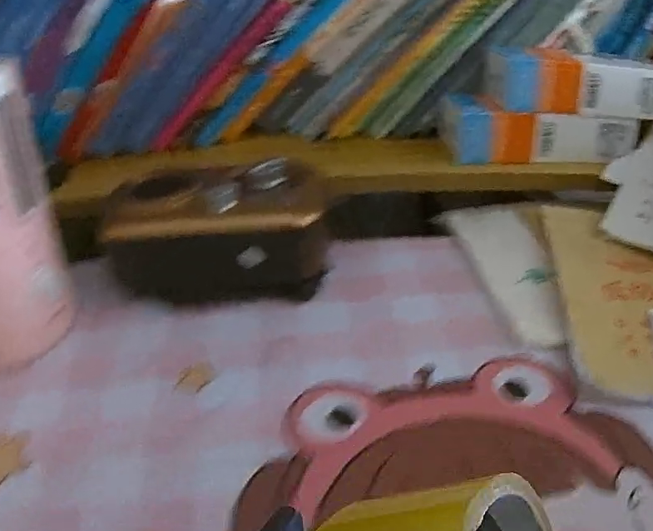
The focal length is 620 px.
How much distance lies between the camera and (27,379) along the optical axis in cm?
31.6

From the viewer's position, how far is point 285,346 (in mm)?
329

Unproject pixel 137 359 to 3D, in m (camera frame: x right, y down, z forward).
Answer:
(-0.103, 0.049, 0.326)

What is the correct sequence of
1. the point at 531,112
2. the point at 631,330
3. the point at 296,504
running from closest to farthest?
the point at 296,504 → the point at 631,330 → the point at 531,112

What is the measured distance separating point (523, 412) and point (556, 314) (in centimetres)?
8.2

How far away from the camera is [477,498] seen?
121mm

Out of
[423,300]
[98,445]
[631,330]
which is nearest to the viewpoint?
[98,445]

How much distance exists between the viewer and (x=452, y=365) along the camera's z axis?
310 mm

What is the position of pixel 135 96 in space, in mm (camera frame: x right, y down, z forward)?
(-149, -135, 457)

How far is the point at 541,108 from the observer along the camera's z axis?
419mm

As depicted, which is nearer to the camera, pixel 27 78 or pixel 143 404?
pixel 143 404

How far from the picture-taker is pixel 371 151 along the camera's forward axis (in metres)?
0.462

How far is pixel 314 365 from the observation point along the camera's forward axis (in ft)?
1.035

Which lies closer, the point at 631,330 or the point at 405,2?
the point at 631,330

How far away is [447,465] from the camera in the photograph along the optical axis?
25.4cm

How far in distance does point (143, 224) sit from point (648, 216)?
32.4cm

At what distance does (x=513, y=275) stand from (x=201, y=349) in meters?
0.192

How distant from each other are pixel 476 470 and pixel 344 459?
5.8cm

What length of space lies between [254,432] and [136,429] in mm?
59

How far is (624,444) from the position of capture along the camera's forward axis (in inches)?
10.05

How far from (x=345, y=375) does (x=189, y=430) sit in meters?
0.082

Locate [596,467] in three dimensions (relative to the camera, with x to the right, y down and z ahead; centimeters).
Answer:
(12.0, 8.7, 24.6)

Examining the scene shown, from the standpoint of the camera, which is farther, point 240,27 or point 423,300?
point 240,27
